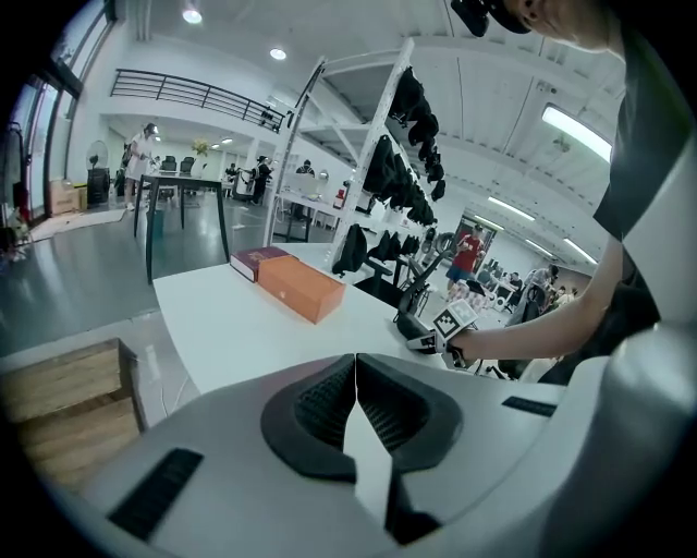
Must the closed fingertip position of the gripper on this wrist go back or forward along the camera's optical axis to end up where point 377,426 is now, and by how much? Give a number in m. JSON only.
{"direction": "back", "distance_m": 0.029}

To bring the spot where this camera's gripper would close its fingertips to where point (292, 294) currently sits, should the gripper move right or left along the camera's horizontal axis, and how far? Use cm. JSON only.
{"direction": "left", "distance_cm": 16.9}

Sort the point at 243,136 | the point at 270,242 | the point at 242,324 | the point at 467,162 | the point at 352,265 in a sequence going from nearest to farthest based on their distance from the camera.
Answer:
the point at 242,324 → the point at 352,265 → the point at 270,242 → the point at 467,162 → the point at 243,136

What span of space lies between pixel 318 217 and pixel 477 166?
12.345 feet

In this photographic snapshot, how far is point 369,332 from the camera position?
0.470 m

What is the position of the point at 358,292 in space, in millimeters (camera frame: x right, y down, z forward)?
(32, 69, 672)

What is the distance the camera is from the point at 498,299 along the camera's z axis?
3.629 meters

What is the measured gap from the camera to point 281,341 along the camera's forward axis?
0.345 meters

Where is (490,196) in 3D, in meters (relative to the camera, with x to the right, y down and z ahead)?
(3.478, -1.977, 3.131)

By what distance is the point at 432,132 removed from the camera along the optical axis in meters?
0.747

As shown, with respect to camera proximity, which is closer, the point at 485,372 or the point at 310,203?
the point at 310,203

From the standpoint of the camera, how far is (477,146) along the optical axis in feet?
6.231

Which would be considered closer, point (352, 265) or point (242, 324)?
point (242, 324)

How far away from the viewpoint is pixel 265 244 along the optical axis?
1.035m

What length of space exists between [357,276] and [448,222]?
4.133 metres

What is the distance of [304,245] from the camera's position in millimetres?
1325

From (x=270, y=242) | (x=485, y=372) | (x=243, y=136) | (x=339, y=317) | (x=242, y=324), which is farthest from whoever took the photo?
(x=243, y=136)

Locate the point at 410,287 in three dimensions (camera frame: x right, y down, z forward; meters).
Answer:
(0.435, 0.083, 1.170)

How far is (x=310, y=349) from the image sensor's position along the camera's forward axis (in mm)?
354

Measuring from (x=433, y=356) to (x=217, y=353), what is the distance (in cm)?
55.8

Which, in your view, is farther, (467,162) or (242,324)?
(467,162)

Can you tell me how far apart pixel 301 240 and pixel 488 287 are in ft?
17.144

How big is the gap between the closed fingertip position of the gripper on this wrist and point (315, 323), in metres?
0.342

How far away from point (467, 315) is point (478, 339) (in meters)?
0.062

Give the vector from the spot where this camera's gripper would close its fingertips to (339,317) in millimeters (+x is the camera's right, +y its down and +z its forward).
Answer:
(-44, 74, 380)

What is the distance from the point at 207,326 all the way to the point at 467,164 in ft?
14.160

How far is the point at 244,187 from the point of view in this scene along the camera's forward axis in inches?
152.80
